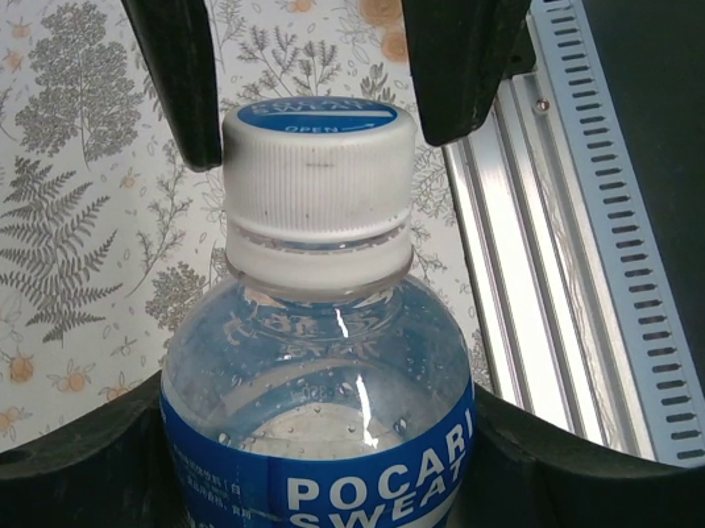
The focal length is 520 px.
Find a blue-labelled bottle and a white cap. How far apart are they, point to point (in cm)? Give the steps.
Blue-labelled bottle: pixel (319, 415), depth ≈ 7.9 cm
White cap: pixel (316, 165), depth ≈ 6.7 cm
Gap in the image plane ≈ 3.5 cm
Depth gap = 7.9 - 6.7 = 1.2 cm
Straight-line distance = √(gap in the image plane² + depth gap²) = √(3.5² + 1.2²) = 3.7 cm
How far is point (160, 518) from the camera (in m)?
0.096
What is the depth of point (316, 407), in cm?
7.9
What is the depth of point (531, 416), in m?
0.097
